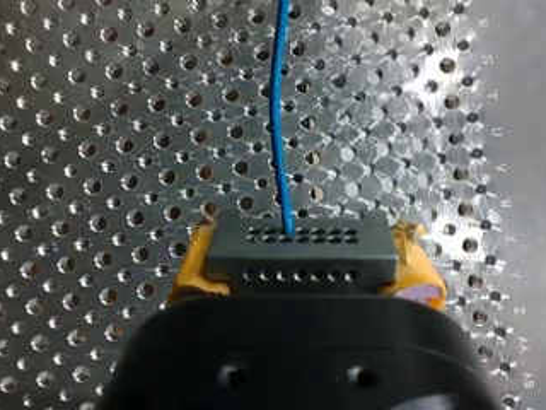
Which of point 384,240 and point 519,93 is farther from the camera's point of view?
point 519,93

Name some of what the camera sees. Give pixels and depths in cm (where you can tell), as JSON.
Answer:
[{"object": "black connector", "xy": [299, 257], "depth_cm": 11.5}, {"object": "perforated table", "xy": [69, 128], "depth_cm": 28.5}, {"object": "blue cable", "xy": [278, 111]}]

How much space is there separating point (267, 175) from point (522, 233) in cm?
14.7

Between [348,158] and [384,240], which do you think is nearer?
[384,240]

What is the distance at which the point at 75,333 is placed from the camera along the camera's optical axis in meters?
0.286

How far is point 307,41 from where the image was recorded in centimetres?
28.2

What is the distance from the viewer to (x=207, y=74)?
284 millimetres

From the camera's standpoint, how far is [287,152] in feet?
0.927

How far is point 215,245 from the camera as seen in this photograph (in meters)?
0.121

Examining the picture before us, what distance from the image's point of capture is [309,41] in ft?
0.926

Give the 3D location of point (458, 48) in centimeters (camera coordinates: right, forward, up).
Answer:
(10.3, 28.1, 8.7)

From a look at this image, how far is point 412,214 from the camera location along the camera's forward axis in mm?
281

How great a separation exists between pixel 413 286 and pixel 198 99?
20.3cm

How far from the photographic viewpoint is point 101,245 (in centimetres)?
28.4

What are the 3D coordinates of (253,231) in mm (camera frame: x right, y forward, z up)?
(-5, 126, -7)

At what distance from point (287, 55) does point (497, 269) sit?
16.7cm

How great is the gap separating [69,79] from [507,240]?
0.844 ft
